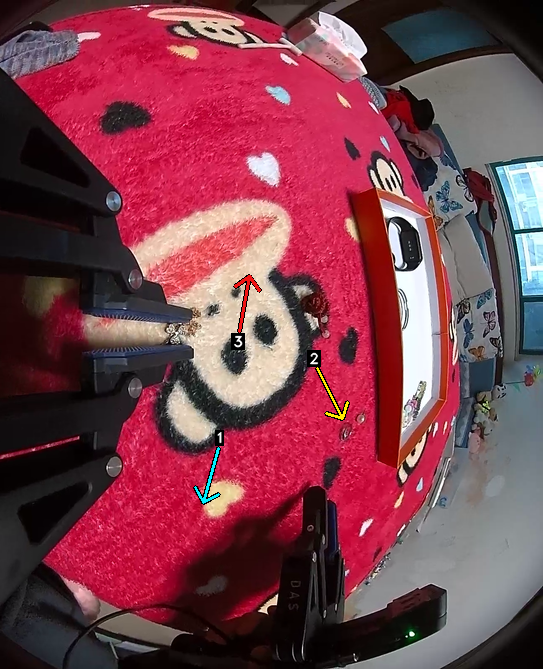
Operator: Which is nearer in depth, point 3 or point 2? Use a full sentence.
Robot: Between point 3 and point 2, the lens is nearest to point 3.
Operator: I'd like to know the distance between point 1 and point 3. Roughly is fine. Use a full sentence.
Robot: The vector from point 1 to point 3 has a length of 14 centimetres.
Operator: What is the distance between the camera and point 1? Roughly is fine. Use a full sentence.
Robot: The camera is separated from point 1 by 13 centimetres.
